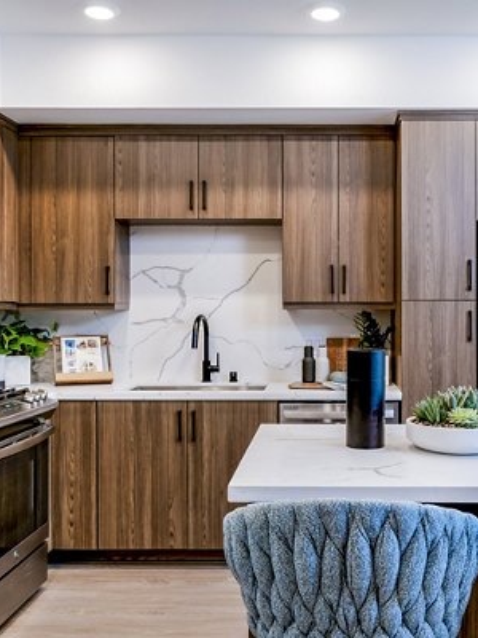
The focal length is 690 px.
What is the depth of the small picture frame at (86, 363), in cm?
388.5
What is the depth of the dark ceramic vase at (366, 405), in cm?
196.3
